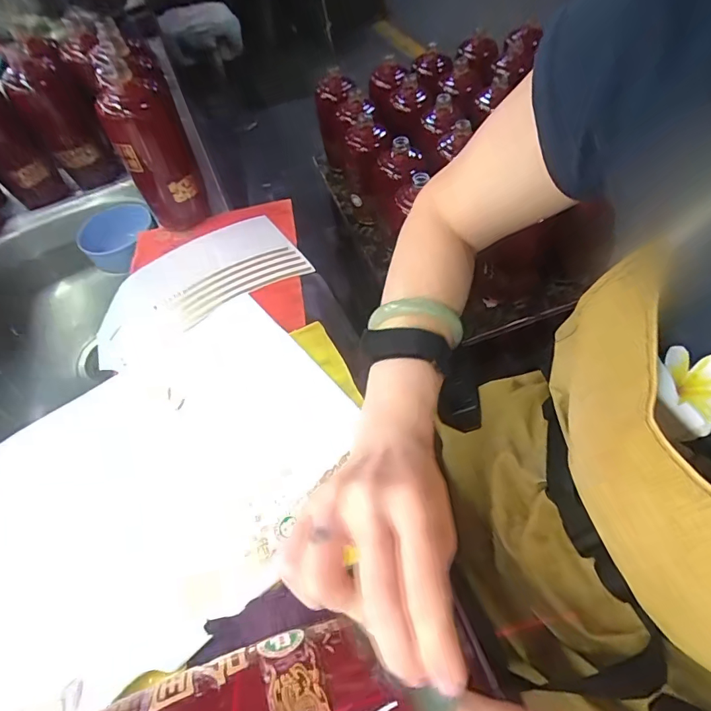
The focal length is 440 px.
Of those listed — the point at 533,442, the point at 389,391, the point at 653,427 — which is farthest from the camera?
the point at 533,442

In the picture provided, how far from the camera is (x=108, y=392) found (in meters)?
0.46

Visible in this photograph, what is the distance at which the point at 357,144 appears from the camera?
73.8 cm

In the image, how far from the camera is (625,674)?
11.80 inches

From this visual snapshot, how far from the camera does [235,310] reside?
1.655ft

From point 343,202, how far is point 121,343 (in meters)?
0.56

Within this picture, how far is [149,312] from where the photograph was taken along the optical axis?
1.686ft

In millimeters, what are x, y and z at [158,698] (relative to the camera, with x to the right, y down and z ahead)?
(-96, 168, 213)

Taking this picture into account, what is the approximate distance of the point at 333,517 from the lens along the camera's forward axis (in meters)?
0.21

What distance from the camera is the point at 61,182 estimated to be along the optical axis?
0.69 m

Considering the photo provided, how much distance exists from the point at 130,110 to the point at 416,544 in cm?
53.2

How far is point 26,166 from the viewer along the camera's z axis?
64.8cm

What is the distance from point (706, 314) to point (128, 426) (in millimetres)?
451

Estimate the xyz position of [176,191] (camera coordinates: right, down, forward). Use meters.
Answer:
(-0.228, -0.208, 0.554)

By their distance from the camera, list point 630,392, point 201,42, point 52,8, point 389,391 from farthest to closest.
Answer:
point 201,42 → point 52,8 → point 389,391 → point 630,392

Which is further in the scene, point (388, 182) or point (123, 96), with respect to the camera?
point (388, 182)

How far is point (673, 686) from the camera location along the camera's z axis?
0.29 m

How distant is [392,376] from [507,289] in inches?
17.44

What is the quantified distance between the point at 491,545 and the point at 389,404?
220 mm

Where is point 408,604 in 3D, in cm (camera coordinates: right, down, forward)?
(2.3, 10.6, 18.6)

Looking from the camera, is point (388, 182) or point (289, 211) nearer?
point (289, 211)

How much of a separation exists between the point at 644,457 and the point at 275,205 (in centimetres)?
55.3

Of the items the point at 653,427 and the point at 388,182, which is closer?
the point at 653,427
